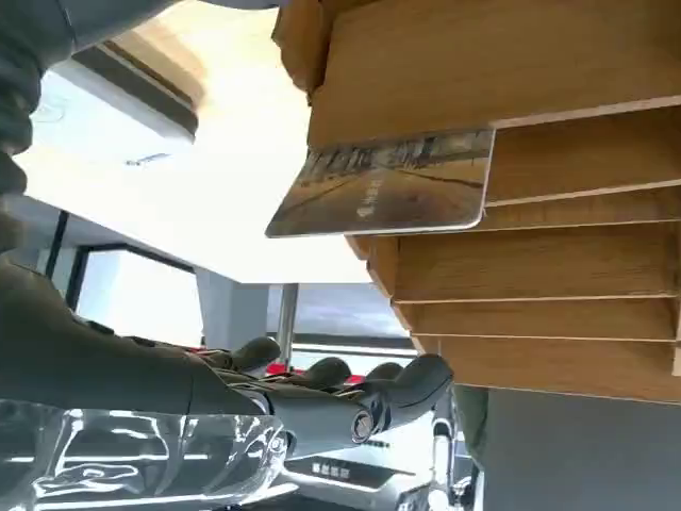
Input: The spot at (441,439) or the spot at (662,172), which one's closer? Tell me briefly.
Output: The spot at (662,172) is nearer.
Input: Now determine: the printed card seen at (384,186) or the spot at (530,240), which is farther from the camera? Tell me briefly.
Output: It's the spot at (530,240).
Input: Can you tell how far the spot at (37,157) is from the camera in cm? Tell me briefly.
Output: Maybe 36.3 centimetres.
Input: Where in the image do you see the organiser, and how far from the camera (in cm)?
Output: (576,64), 11.5 centimetres
